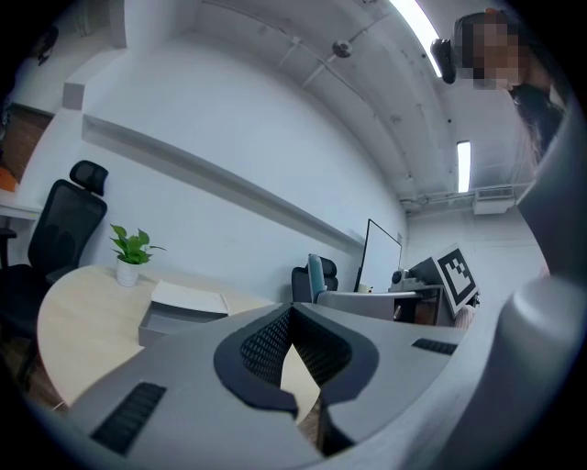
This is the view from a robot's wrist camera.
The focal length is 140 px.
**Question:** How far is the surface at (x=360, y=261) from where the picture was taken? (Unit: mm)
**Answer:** ~1939 millimeters

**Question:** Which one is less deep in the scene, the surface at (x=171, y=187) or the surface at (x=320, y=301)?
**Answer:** the surface at (x=320, y=301)

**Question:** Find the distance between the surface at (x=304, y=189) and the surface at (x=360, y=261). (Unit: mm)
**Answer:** ~1434 millimeters

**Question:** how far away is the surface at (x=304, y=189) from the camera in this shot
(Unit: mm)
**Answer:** ~1224 millimeters

